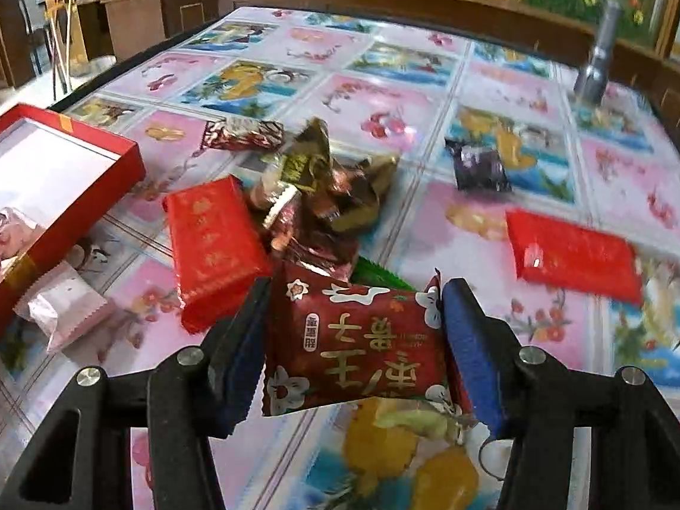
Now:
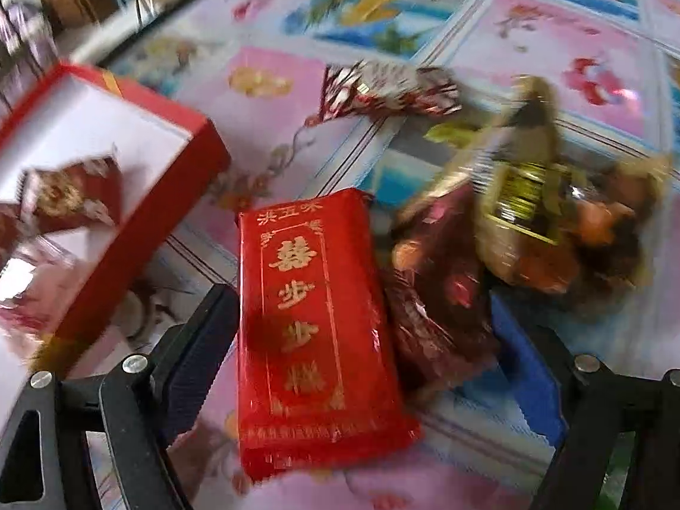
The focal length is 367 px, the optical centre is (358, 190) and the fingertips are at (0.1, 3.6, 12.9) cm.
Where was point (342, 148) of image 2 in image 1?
[213, 167]
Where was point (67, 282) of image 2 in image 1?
[28, 236]
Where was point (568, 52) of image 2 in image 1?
[371, 109]
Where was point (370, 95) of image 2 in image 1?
[229, 134]
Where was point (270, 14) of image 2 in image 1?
[175, 89]
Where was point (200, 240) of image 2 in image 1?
[124, 215]
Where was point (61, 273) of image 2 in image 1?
[24, 230]
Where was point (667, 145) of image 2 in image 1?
[432, 156]
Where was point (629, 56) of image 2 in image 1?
[421, 108]
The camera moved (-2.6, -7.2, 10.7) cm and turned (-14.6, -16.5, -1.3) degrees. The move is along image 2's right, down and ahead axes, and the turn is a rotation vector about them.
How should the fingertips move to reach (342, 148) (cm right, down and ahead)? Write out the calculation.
Same point in image 1: (213, 167)
Lens distortion: small
With the camera's turn undone = (213, 167) rotated by (14.6, 16.5, 1.3) degrees = (324, 72)
Disparity in y = 72 - 148 = -76 px
Pixels from centre = 72 - 190 = -118 px
Depth = (focal length * move down - pixels from centre * move ahead) / disparity = (367 * (-7.2) - (-118) * 10.7) / (-76) = (-2642.4 - (-1262.6)) / (-76) = -1379.8 / (-76) = 18.2 cm
Right of the camera = (x - centre x) * depth / focal length = (342 - 358) * 18.2 / 367 = -0.8 cm
Down from the camera = (y - centre y) * depth / focal length = (148 - 190) * 18.2 / 367 = -2.1 cm
From the fingertips = (right, down, depth) - fingertips = (-0.8, -2.1, 18.2) - (0.1, 3.6, 12.9) = (-0.9, -5.7, 5.3) cm
Between the fingers? no
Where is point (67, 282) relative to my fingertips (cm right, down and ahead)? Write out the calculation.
Same point in image 1: (28, 236)
Lens distortion: significant, but it mostly cancels in the depth
With the camera's turn undone = (28, 236) rotated by (14.6, 16.5, 1.3) degrees = (183, 136)
Disparity in y = 136 - 282 = -146 px
Pixels from centre = 136 - 190 = -54 px
Depth = (focal length * move down - pixels from centre * move ahead) / disparity = (367 * (-7.2) - (-54) * 10.7) / (-146) = (-2642.4 - (-577.8)) / (-146) = -2064.6 / (-146) = 14.1 cm
Right of the camera: about -15.2 cm
Down from the camera: about 4.7 cm
From the fingertips = (right, down, depth) - fingertips = (-15.2, 4.7, 14.1) - (0.1, 3.6, 12.9) = (-15.3, 1.1, 1.2) cm
Between the fingers? no
